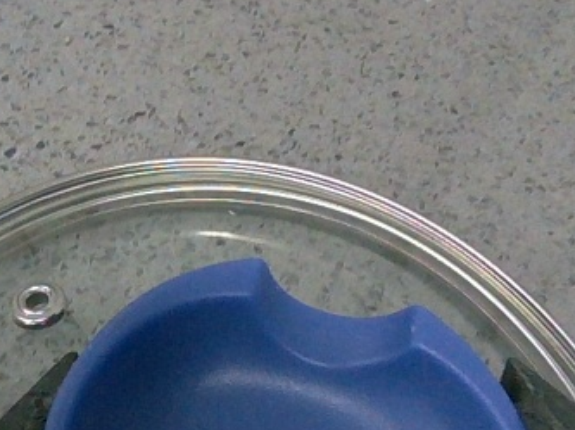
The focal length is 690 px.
I need to know which of point (313, 95) and point (99, 344) is farther from the camera.
point (313, 95)
Verify: point (541, 0) has smaller depth from the camera than point (470, 429). Yes or no?
no
Along the viewing direction, how far away is point (294, 425)? Roughly is fine. Say it as you would aloud.
nine centimetres
Point (101, 265) — depth? Roughly is fine. Say it as you would aloud.
fifteen centimetres
